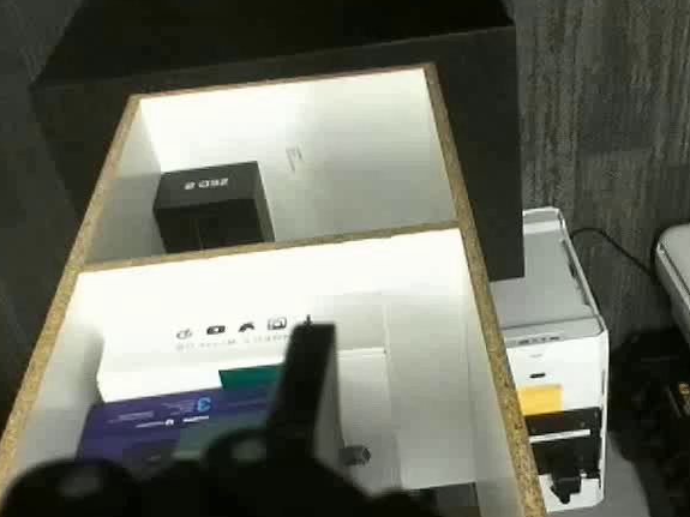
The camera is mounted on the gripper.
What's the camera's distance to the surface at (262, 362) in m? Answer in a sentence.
It's about 0.636 m away.
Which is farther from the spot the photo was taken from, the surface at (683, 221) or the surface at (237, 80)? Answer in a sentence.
I'd go with the surface at (683, 221).
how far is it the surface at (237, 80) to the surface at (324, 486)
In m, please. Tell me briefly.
0.921 m
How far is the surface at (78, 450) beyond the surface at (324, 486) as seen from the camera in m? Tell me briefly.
by 0.508 m
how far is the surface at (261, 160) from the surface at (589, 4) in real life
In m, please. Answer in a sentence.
It's about 0.763 m.
